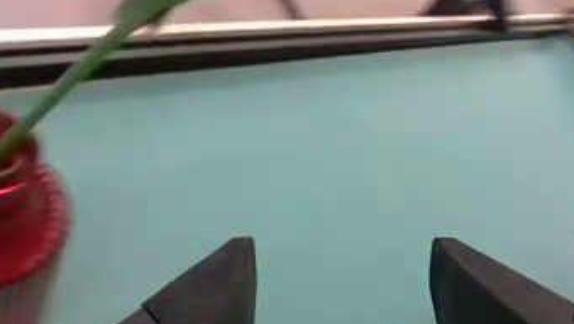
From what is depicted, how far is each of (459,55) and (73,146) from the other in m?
0.403

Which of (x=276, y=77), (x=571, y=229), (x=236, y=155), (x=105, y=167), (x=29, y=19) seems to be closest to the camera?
(x=105, y=167)

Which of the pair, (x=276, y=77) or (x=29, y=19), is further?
(x=29, y=19)

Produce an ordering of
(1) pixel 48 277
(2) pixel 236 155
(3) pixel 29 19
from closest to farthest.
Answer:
(1) pixel 48 277, (2) pixel 236 155, (3) pixel 29 19

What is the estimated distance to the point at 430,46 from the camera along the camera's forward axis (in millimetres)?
551

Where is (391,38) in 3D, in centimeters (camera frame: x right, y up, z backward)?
(9.8, 11.5, -51.0)

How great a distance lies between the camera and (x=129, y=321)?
0.069 meters

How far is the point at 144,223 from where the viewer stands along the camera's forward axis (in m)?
0.310

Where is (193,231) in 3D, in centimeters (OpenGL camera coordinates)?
(-5.4, -4.1, -32.1)

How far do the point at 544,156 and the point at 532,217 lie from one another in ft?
0.295

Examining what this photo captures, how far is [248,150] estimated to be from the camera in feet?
1.220

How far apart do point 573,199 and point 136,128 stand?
406mm

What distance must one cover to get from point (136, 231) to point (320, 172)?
5.53 inches

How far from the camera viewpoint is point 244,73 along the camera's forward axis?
1.352 feet

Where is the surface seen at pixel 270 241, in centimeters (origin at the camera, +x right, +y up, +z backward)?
(-1.0, -4.9, -33.9)

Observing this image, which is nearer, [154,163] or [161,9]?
[161,9]

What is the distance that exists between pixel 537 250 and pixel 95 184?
0.350 m

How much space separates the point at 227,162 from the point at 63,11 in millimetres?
1364

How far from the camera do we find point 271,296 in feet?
1.047

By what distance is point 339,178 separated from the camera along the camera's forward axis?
1.297 ft

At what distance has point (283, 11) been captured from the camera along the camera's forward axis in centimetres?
195.6

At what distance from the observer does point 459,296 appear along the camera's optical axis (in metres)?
0.091

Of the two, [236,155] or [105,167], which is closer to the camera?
[105,167]
